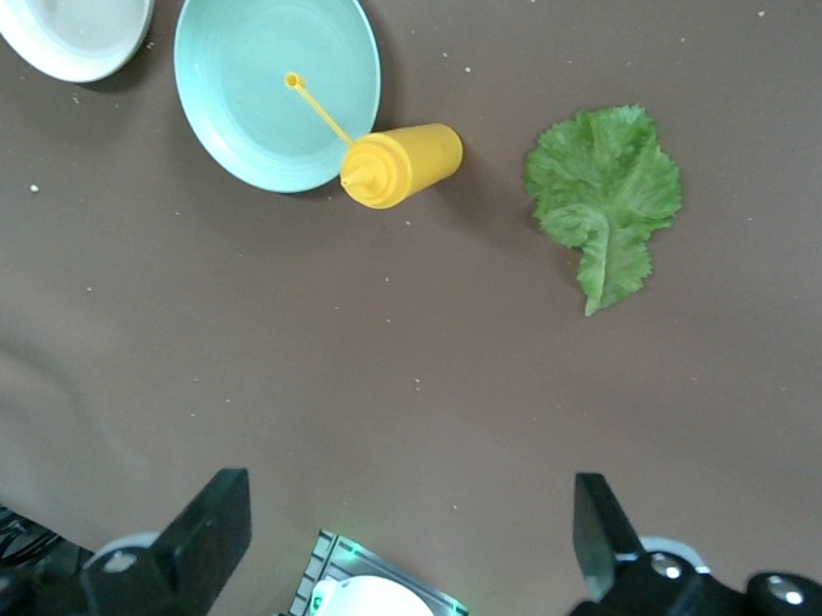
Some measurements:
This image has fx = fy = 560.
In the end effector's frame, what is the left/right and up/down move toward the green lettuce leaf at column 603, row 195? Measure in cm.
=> The sideways and vertical offset from the gripper's axis to the green lettuce leaf at column 603, row 195 is 13.4 centimetres to the right and 9.8 centimetres up.
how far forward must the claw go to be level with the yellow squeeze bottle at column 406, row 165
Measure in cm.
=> 20.0 centimetres more.
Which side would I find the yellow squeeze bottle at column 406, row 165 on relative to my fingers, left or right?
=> Should be left.
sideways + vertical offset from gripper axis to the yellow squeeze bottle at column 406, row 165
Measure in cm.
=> Shift 1.7 centimetres to the left and 11.3 centimetres up.
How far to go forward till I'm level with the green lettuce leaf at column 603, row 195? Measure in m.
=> Around 0.294 metres to go.
